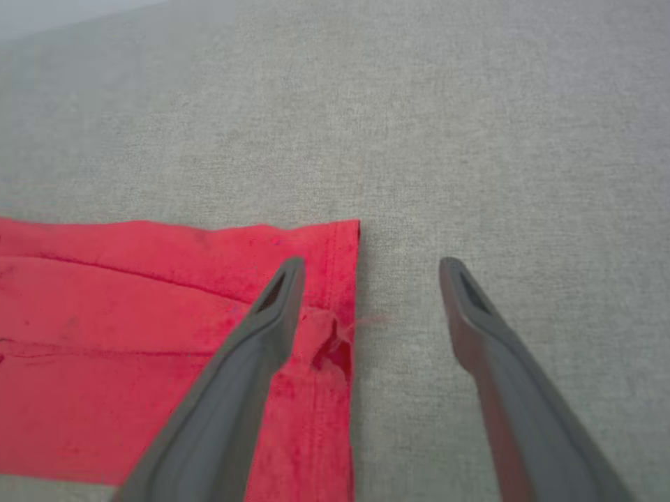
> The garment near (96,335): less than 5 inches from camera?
no
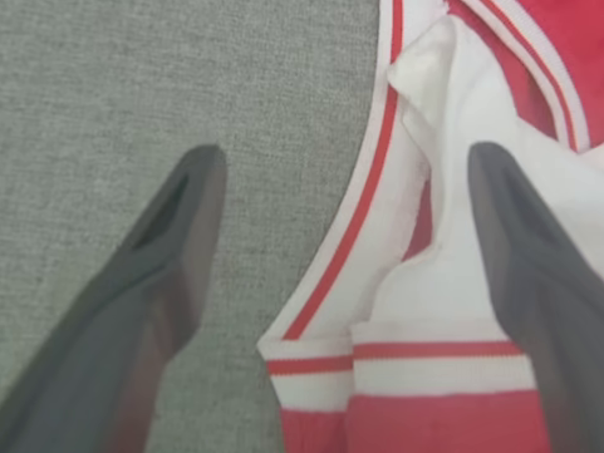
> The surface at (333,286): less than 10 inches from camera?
yes
